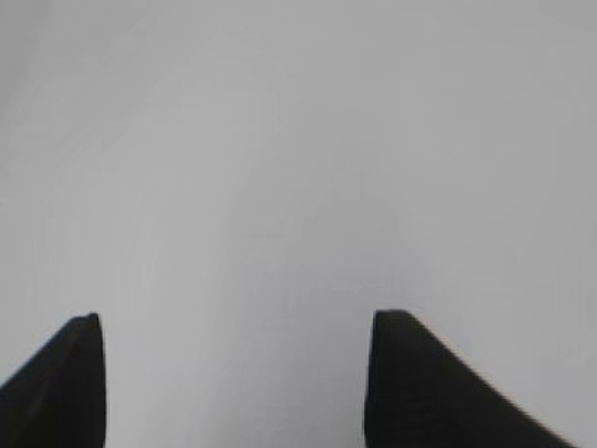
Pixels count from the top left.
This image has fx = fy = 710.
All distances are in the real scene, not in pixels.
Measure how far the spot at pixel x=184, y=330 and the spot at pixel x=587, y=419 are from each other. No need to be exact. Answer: Somewhere around 20 cm.
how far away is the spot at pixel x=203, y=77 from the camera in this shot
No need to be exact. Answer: It's 46 cm away.
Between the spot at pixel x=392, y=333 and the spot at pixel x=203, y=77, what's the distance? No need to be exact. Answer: Around 37 cm, point to point.
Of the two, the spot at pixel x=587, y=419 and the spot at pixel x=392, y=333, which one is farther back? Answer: The spot at pixel x=587, y=419 is further.
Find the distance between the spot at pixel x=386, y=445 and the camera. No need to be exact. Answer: Its depth is about 11 cm.
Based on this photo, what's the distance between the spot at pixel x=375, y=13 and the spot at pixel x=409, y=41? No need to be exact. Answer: Around 3 cm, point to point.
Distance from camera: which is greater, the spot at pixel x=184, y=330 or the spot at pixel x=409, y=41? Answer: Looks like the spot at pixel x=409, y=41.
